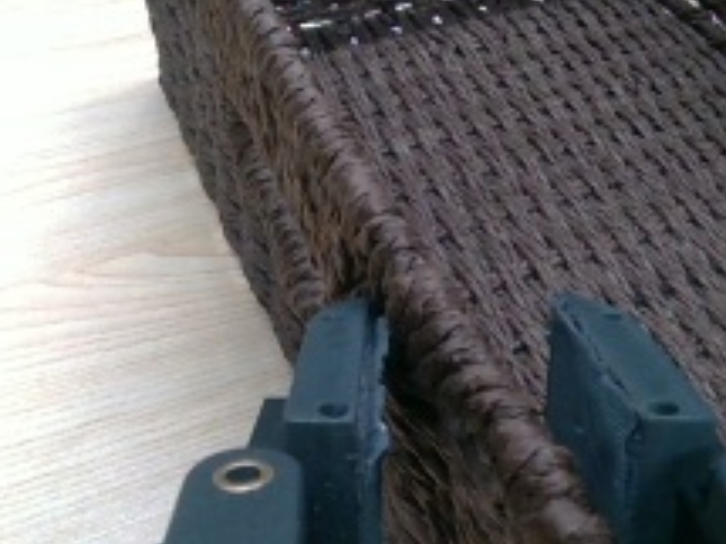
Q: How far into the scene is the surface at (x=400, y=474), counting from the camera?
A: Around 0.120 m
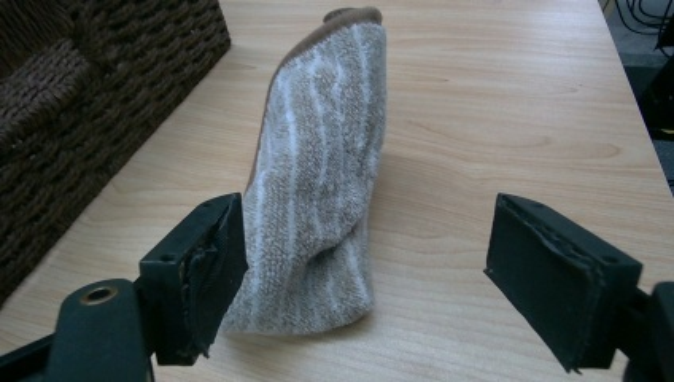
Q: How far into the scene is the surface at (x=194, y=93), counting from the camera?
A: Around 0.312 m
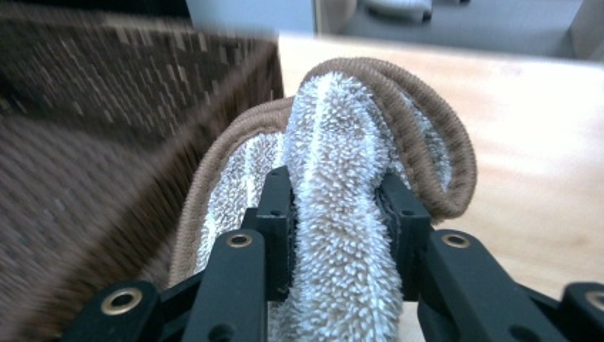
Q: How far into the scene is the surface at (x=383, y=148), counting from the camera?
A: Around 0.092 m
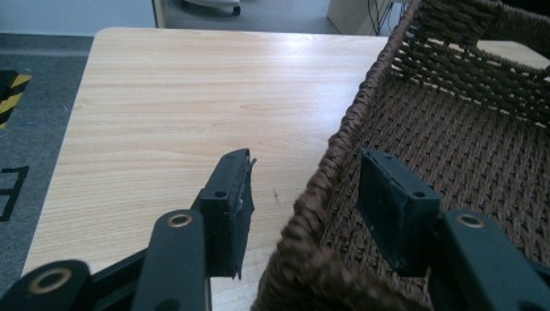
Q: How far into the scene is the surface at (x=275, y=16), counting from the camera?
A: Around 1.936 m
